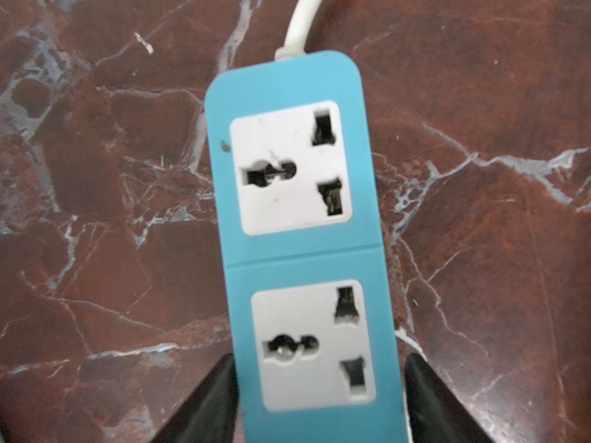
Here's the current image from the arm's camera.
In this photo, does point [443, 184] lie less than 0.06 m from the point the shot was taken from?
no
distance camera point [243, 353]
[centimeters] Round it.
about 9 cm
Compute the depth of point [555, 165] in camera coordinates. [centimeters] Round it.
about 9 cm
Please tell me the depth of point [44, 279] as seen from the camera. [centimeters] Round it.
about 14 cm
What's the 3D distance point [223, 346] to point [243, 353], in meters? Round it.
about 0.04 m
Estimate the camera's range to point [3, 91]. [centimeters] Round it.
about 14 cm
